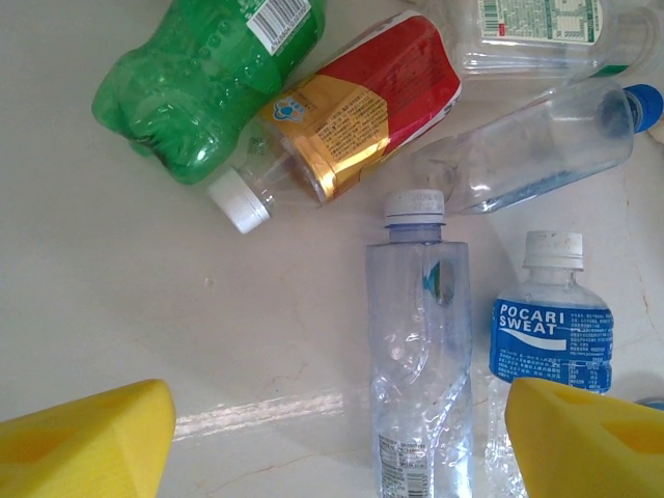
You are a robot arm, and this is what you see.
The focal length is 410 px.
up-down alignment to the red-labelled bottle located at <353, 104>, tool frame (cm; positive means up) = 5
approach-axis distance from the gripper tips to the red-labelled bottle located at <353, 104> (cm) = 12
